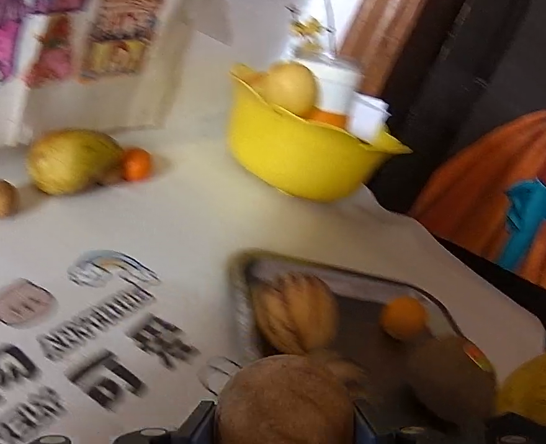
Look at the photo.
Prompt: Depth reading at the point at [285, 71]?
Response: 420 millimeters.

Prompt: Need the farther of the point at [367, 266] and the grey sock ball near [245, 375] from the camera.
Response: Not in this picture.

Prompt: Guess how far the round brown fruit near [285, 432] is from the lens.
Response: 119 millimeters.

